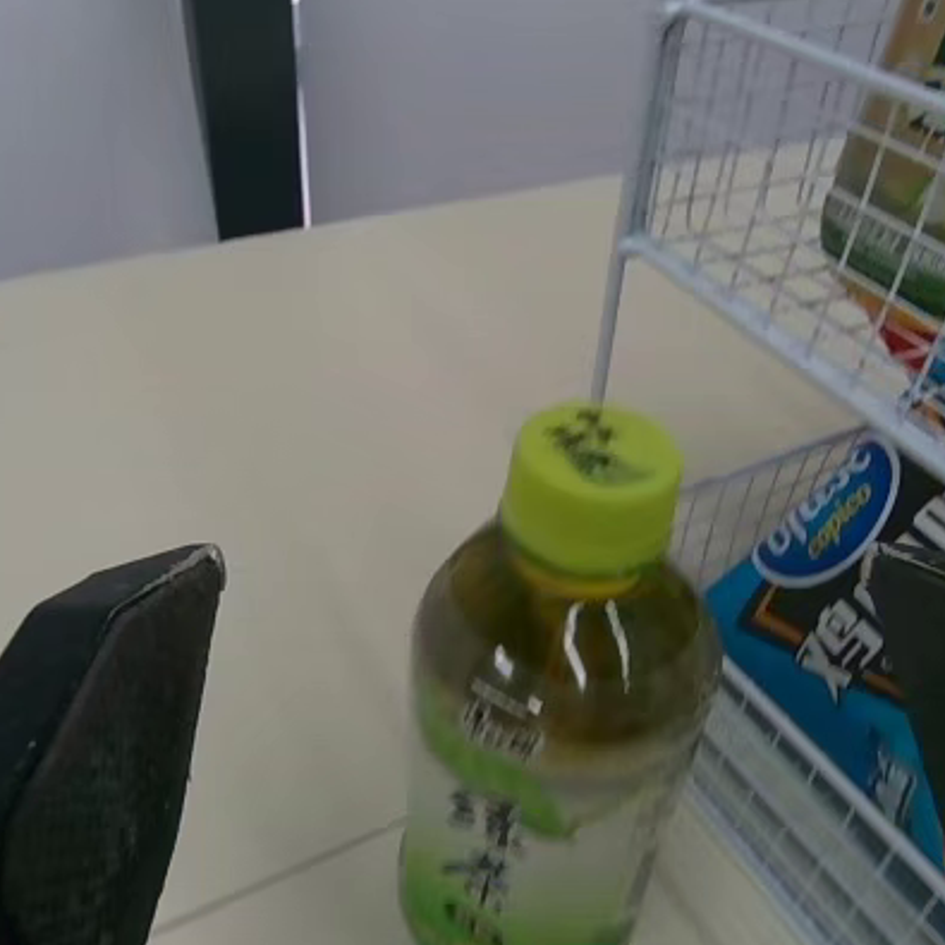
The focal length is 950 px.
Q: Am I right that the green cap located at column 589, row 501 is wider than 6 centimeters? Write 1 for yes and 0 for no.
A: 0
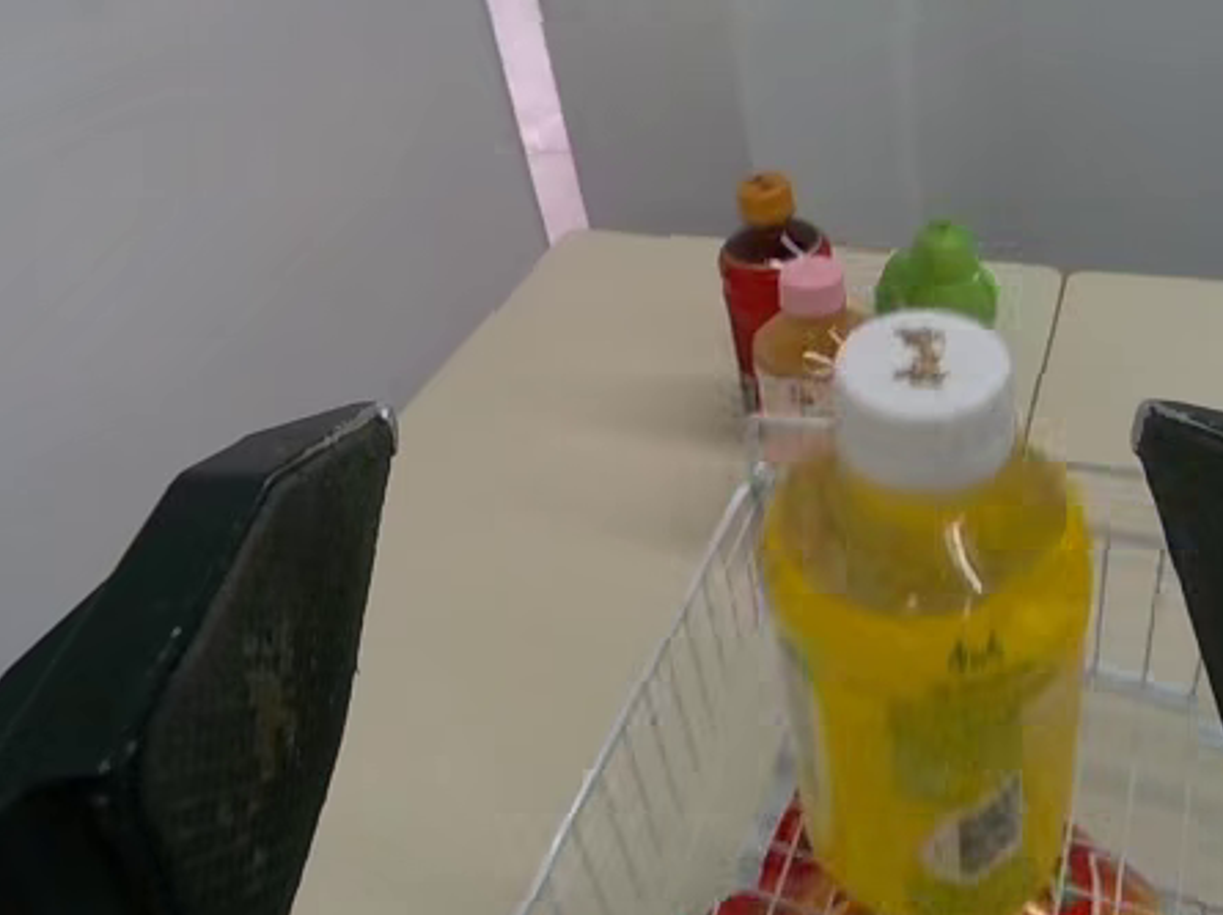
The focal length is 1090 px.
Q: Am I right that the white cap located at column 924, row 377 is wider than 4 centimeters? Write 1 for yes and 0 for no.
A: 0
